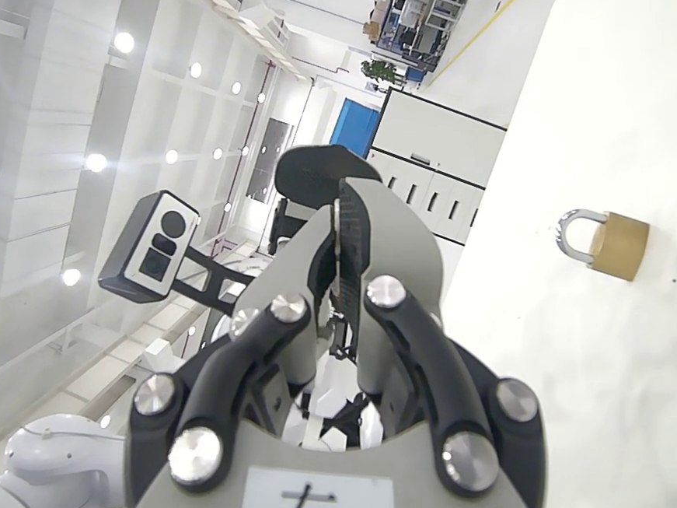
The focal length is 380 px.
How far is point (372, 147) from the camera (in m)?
2.077
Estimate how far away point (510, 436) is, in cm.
6.4
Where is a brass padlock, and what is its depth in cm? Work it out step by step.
Position in the image: (615, 253)
Endpoints: (592, 268), (608, 213)
Span in pixels = sqrt((608 - 592)^2 + (268 - 213)^2) = 57 px
True span: about 4.1 cm
Distance = focal length * true span / span in pixels = 380 * 4.1 / 57 = 27.3 cm
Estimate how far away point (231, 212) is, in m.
6.412
